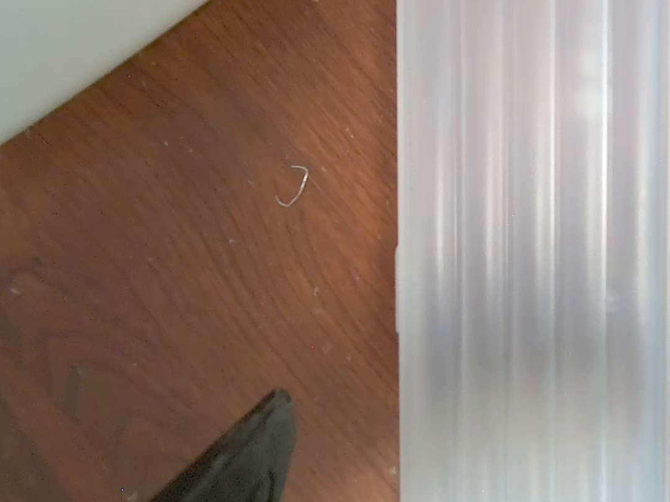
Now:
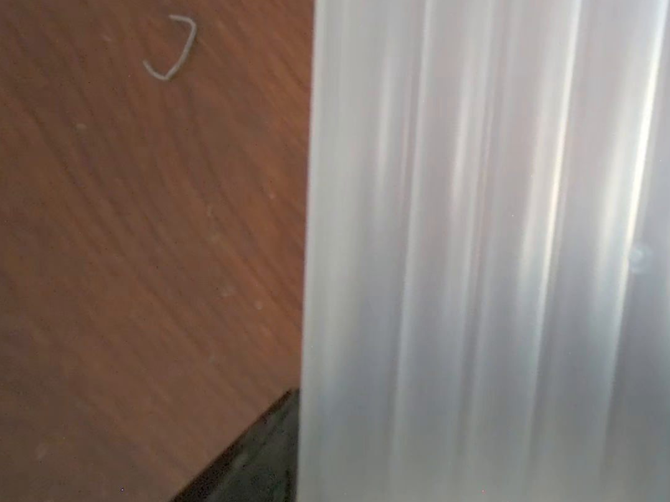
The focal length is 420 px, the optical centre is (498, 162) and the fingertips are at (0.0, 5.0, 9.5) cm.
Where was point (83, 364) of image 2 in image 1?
[224, 409]
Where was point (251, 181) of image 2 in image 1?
[343, 269]
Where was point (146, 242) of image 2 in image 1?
[271, 317]
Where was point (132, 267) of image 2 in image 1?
[262, 336]
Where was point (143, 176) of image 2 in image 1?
[271, 272]
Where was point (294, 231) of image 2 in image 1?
[373, 302]
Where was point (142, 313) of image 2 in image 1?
[268, 368]
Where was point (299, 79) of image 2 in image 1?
[374, 199]
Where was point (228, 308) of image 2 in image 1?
[327, 361]
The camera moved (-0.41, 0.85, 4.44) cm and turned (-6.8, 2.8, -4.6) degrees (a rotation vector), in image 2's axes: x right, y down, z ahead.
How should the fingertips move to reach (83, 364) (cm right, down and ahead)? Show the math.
Match in image 1: (224, 409)
Lens distortion: small
With the camera's turn undone = (224, 409) rotated by (6.8, -2.8, 4.6) degrees = (194, 331)
Disparity in x = 194 - 83 = 111 px
Pixels from centre = 194 - 498 = -304 px
Depth = (focal length * move right - pixels from centre * move ahead) / disparity = (420 * (-0.41) - (-304) * 4.44) / 111 = (-172.2 - (-1349.76)) / 111 = 1177.56 / 111 = 10.6 cm
Right of the camera ≈ -10.5 cm
Down from the camera ≈ 4.8 cm
From the fingertips = (right, down, depth) - fingertips = (-10.5, 4.8, 10.6) - (0.0, 5.0, 9.5) = (-10.5, -0.2, 1.1) cm
Between the fingers? no
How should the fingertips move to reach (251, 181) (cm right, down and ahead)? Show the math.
Match in image 1: (343, 269)
Lens distortion: small
With the camera's turn undone = (343, 269) rotated by (6.8, -2.8, 4.6) degrees = (317, 205)
Disparity in x = 317 - 251 = 66 px
Pixels from centre = 317 - 498 = -181 px
Depth = (focal length * move right - pixels from centre * move ahead) / disparity = (420 * (-0.41) - (-181) * 4.44) / 66 = (-172.2 - (-803.64)) / 66 = 631.44 / 66 = 9.6 cm
Right of the camera = (x - centre x) * depth / focal length = (251 - 498) * 9.6 / 420 = -5.6 cm
Down from the camera = (y - centre y) * depth / focal length = (181 - 162) * 9.6 / 420 = 0.4 cm
From the fingertips = (right, down, depth) - fingertips = (-5.6, 0.4, 9.6) - (0.0, 5.0, 9.5) = (-5.6, -4.6, 0.1) cm
Between the fingers? no
